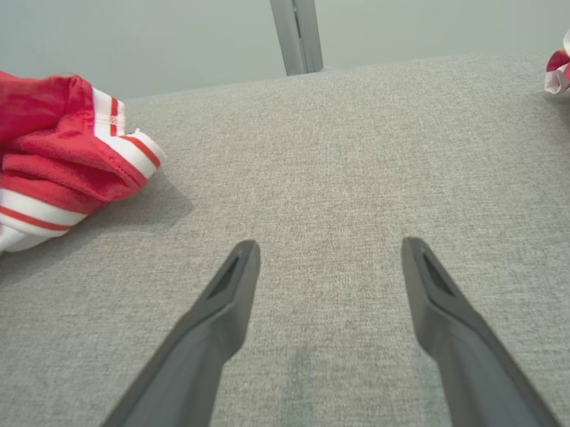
- Say how much deeper the point at (360, 57) sits than the point at (551, 108).
[a] 18 in
[b] 4 in
[c] 9 in
- a
- Of the point at (63, 116) and the point at (382, 257), which lies nearer to the camera?
[a] the point at (63, 116)
[b] the point at (382, 257)
- b
- Say how far the point at (551, 108) is from the point at (360, 57).
[a] 20 in
[b] 33 in
[c] 12 in
- a
- distance the point at (0, 87) and the point at (516, 295)
[a] 10 in
[b] 5 in
- a
- Give me the depth of the point at (0, 87).
[a] 5 in
[b] 11 in
[c] 7 in
[d] 3 in
- c
- The point at (63, 116) and the point at (257, 37): distance?
[a] 78 in
[b] 40 in
[c] 20 in
[d] 153 in
- c
